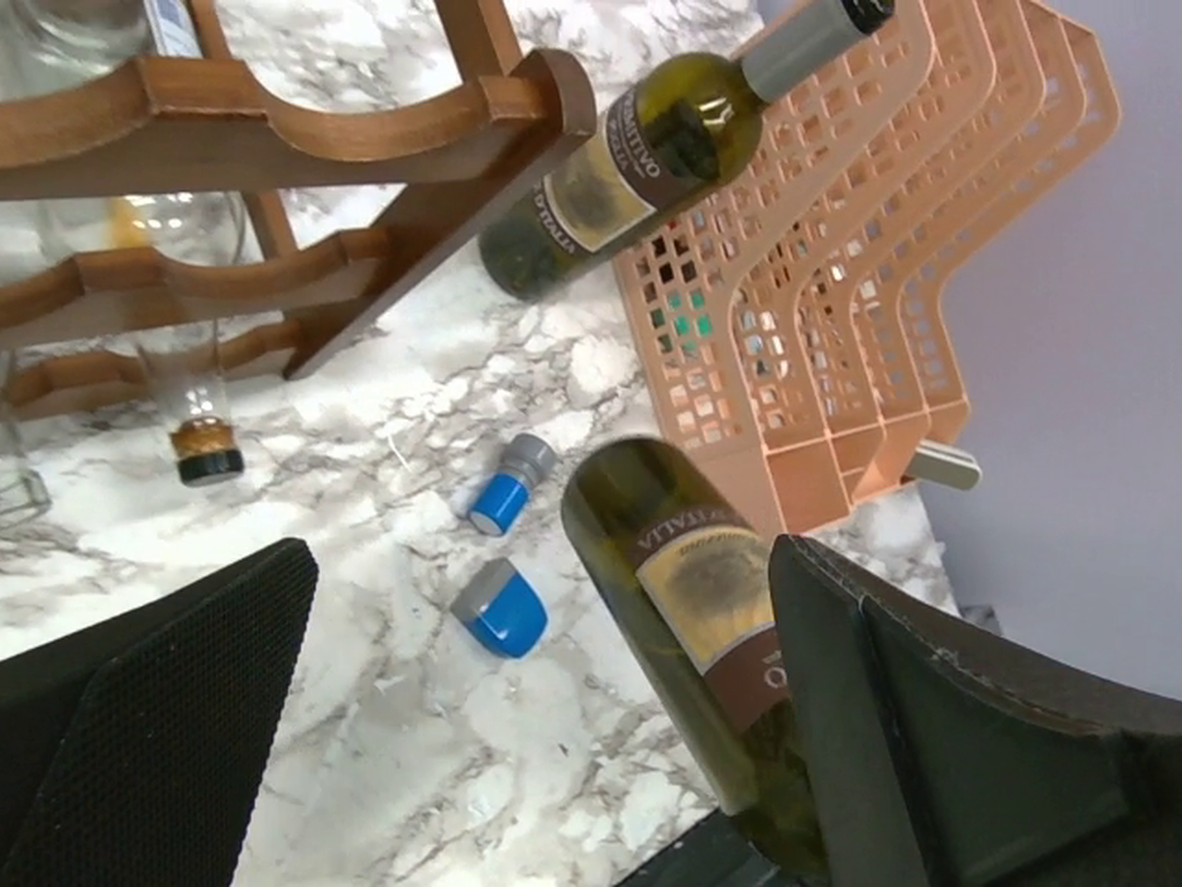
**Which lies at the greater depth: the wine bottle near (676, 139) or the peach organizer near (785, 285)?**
the peach organizer

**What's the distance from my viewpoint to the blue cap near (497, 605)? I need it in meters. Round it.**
0.47 meters

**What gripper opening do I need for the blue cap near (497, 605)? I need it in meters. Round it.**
0.05 meters

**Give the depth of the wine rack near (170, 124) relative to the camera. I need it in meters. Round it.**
0.18 meters

